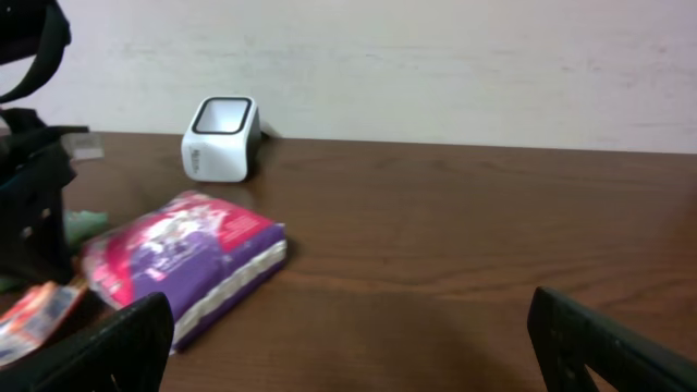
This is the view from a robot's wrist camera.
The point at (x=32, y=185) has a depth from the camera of 23 cm.
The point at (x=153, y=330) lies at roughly 8 cm from the camera.
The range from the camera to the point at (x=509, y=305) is 30 cm.
